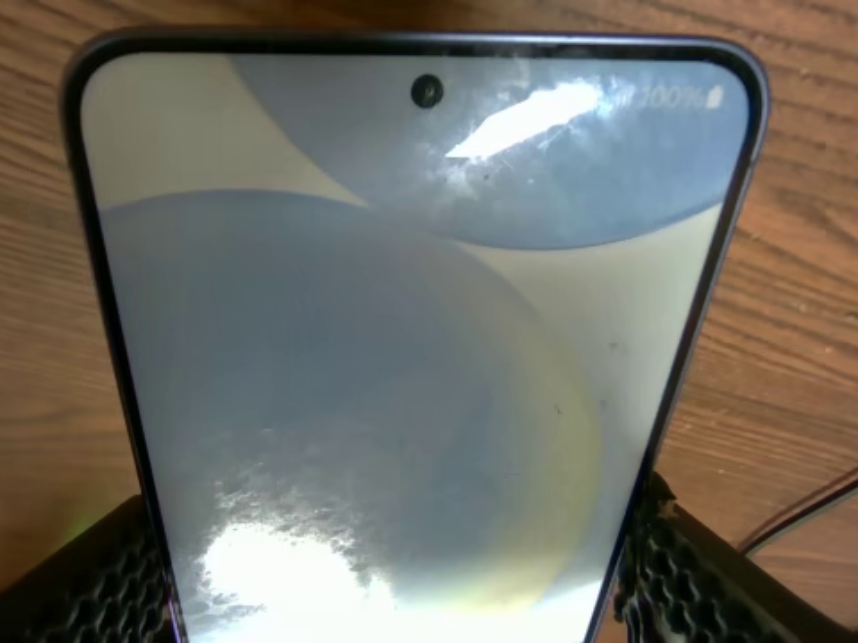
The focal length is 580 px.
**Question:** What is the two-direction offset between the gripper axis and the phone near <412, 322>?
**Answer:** Right: 6 mm / up: 41 mm

